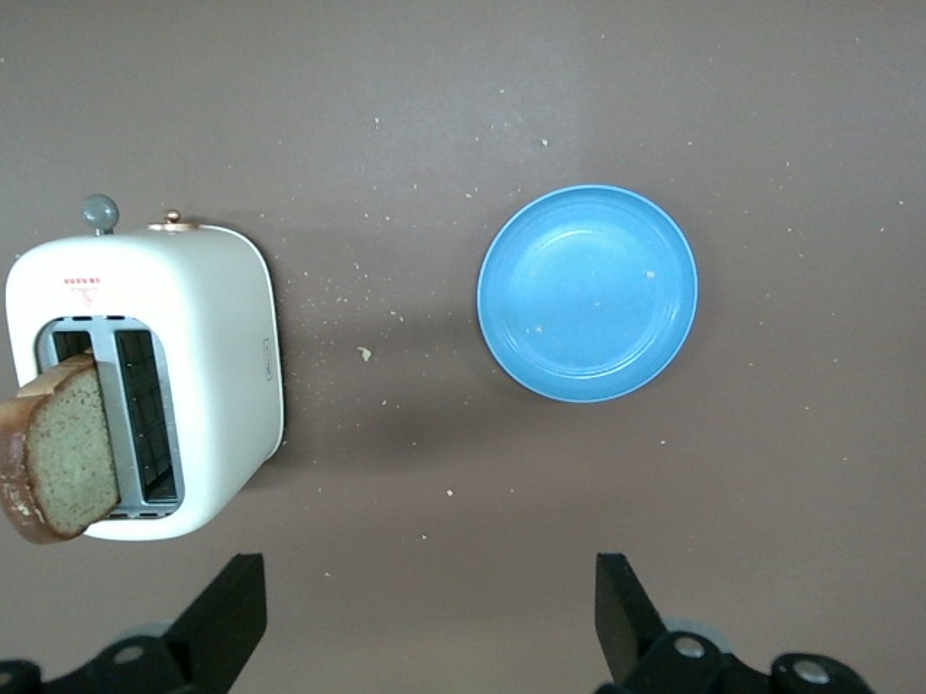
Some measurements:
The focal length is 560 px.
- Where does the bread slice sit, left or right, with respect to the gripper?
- It's left for the bread slice.
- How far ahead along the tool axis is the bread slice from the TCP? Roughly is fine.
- Still 7 inches.
